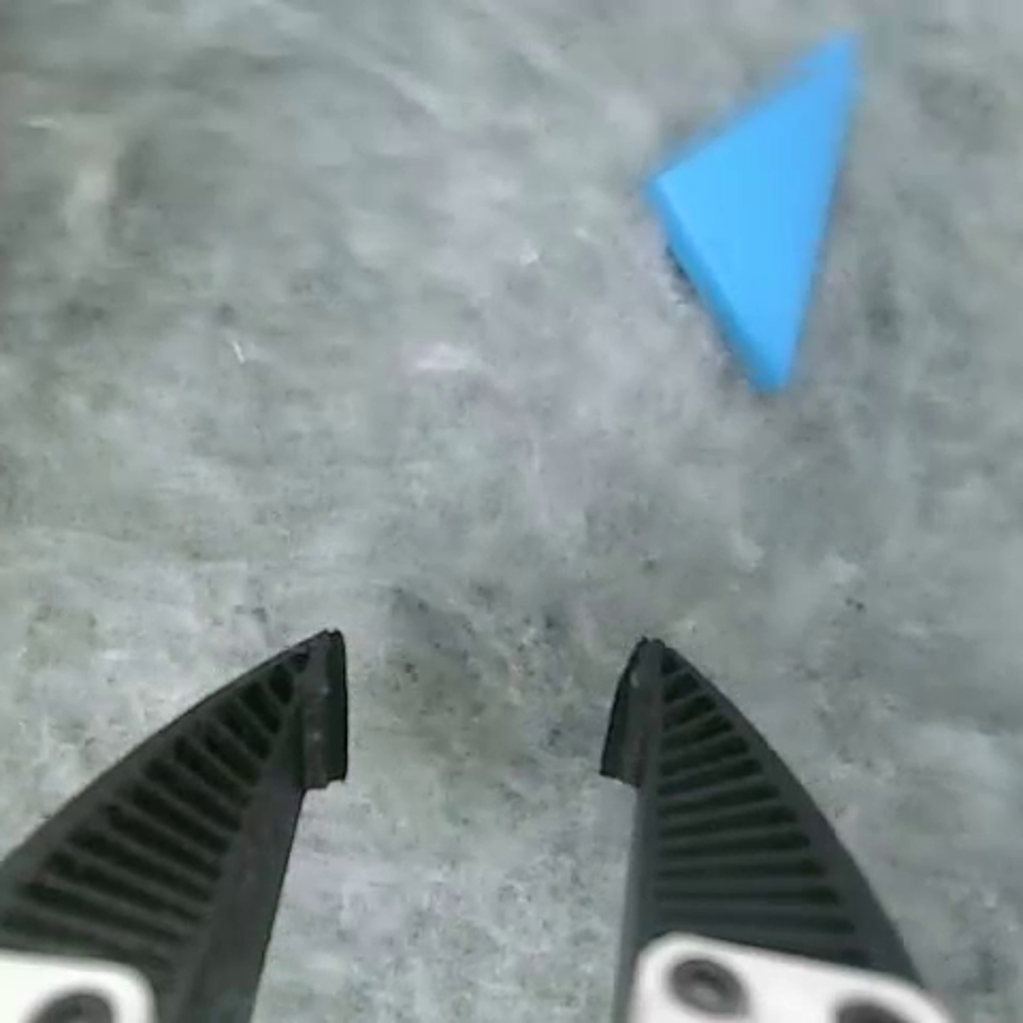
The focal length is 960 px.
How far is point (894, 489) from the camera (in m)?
0.14
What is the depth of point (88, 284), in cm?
13.5
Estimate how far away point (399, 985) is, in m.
0.14
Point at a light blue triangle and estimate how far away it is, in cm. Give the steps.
Pixel: (766, 203)
Opposite edges: (654, 178), (830, 219)
Apparent span = √((830 - 654)² + (219 - 178)²) = 181 px
Real span ≈ 2.5 cm
Depth = focal length × real span / apparent span = 960 × 2.5 / 181 = 13.3 cm
